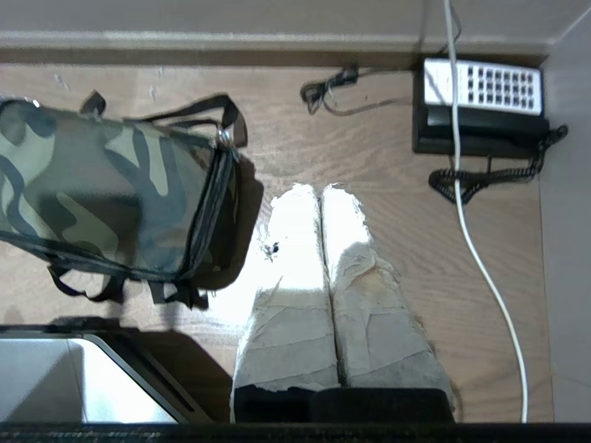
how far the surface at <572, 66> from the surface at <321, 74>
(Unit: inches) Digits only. 15.2
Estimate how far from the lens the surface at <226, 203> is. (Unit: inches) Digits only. 21.4
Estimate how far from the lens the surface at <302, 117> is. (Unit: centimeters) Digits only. 70.0
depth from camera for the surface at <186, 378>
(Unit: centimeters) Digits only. 62.9
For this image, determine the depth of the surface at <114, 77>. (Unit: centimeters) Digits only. 71.5
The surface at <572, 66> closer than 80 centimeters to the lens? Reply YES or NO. YES
